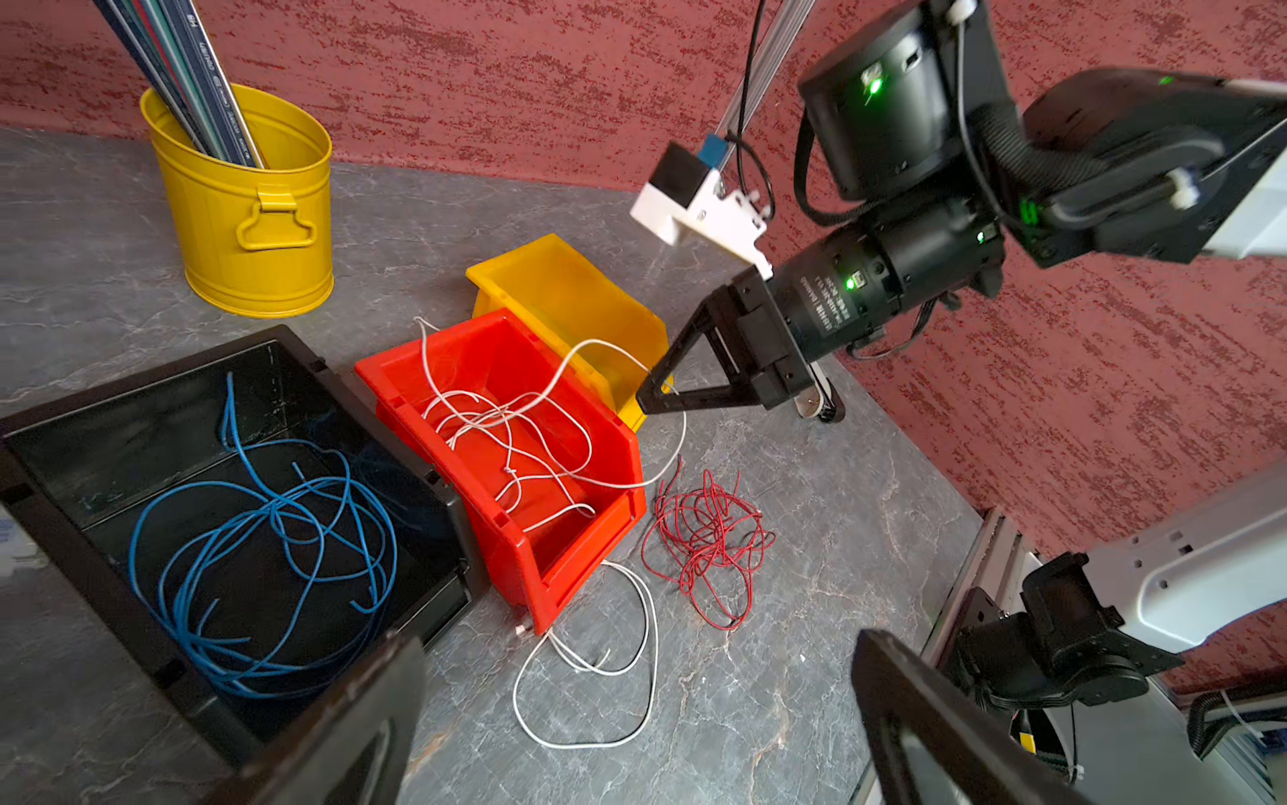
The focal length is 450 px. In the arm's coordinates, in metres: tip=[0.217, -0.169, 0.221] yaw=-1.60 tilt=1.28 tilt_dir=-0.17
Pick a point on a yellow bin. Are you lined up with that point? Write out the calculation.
Yellow bin: pixel (252, 219)
Going straight down, the gripper lands at: (458, 785)
Error right in the picture ≈ -0.208 m
Error up in the picture ≈ 0.241 m
Picture right, in the arm's axes = (cos(yaw), sin(yaw)) = (cos(-1.60), sin(-1.60)) = (-0.029, -1.000)
Picture up, in the arm's axes = (-sin(yaw), cos(yaw)) = (1.000, -0.029)
Move = error right * picture right + error up * picture up = -0.208 * (-0.029, -1.000) + 0.241 * (1.000, -0.029) = (0.247, 0.201) m
Goal = tip + move = (0.217, -0.169) + (0.247, 0.201) = (0.464, 0.032) m
Distance to move = sqrt(0.247^2 + 0.201^2) = 0.318 m
Lined up (within 0.02 m)? 0.318 >= 0.02, so no
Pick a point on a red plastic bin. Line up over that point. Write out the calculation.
Red plastic bin: pixel (489, 356)
Going straight down, the gripper lands at: (458, 785)
Error right in the picture ≈ -0.051 m (as if seen from straight overhead; perspective puts the point's pixel right of the landing spot)
Error up in the picture ≈ 0.245 m
Picture right, in the arm's axes = (cos(yaw), sin(yaw)) = (cos(-1.60), sin(-1.60)) = (-0.029, -1.000)
Picture up, in the arm's axes = (-sin(yaw), cos(yaw)) = (1.000, -0.029)
Move = error right * picture right + error up * picture up = -0.051 * (-0.029, -1.000) + 0.245 * (1.000, -0.029) = (0.246, 0.044) m
Goal = tip + move = (0.217, -0.169) + (0.246, 0.044) = (0.463, -0.125) m
Distance to move = sqrt(0.246^2 + 0.044^2) = 0.250 m
Lined up to begin with (within 0.02 m)? 0.250 >= 0.02, so no
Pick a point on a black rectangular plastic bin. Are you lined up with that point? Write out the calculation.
Black rectangular plastic bin: pixel (127, 457)
Going straight down, the gripper lands at: (458, 785)
Error right in the picture ≈ -0.196 m
Error up in the picture ≈ 0.106 m
Picture right, in the arm's axes = (cos(yaw), sin(yaw)) = (cos(-1.60), sin(-1.60)) = (-0.029, -1.000)
Picture up, in the arm's axes = (-sin(yaw), cos(yaw)) = (1.000, -0.029)
Move = error right * picture right + error up * picture up = -0.196 * (-0.029, -1.000) + 0.106 * (1.000, -0.029) = (0.112, 0.193) m
Goal = tip + move = (0.217, -0.169) + (0.112, 0.193) = (0.329, 0.024) m
Distance to move = sqrt(0.112^2 + 0.193^2) = 0.223 m
Lined up (within 0.02 m)? 0.223 >= 0.02, so no
